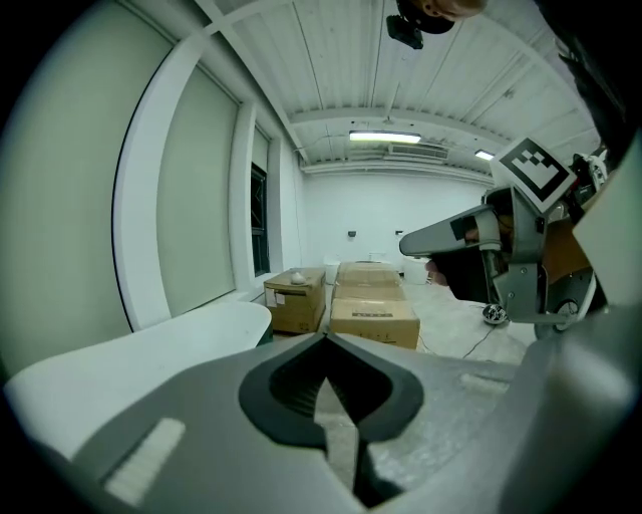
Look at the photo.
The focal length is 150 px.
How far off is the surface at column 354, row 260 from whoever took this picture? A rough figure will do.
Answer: About 131 inches.
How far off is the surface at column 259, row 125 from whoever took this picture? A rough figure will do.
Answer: About 62 inches.
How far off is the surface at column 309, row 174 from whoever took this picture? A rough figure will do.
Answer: About 126 inches.
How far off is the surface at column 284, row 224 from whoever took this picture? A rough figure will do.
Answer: About 86 inches.
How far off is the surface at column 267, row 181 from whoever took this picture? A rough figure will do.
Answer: About 79 inches.
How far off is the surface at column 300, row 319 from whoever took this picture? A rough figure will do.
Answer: About 49 inches.
